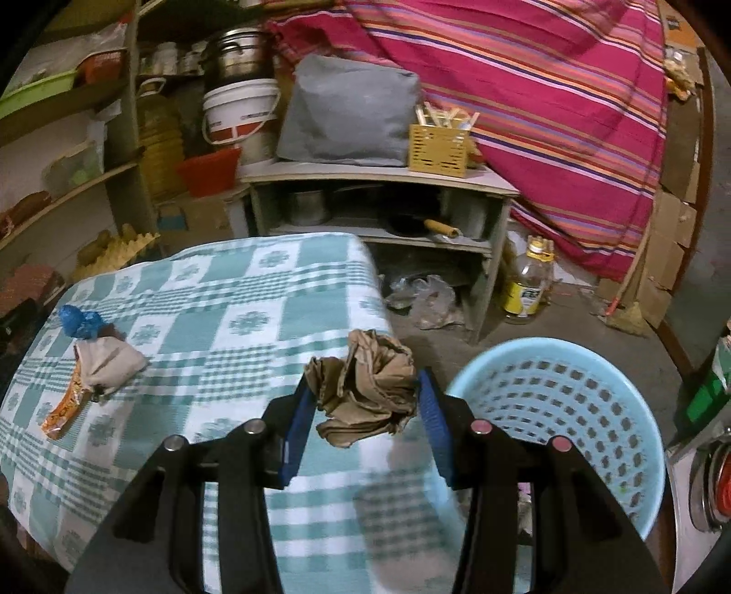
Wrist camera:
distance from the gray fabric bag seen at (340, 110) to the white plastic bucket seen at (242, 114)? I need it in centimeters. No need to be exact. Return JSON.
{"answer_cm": 38}

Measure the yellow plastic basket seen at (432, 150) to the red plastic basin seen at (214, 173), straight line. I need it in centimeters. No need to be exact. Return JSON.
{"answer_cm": 63}

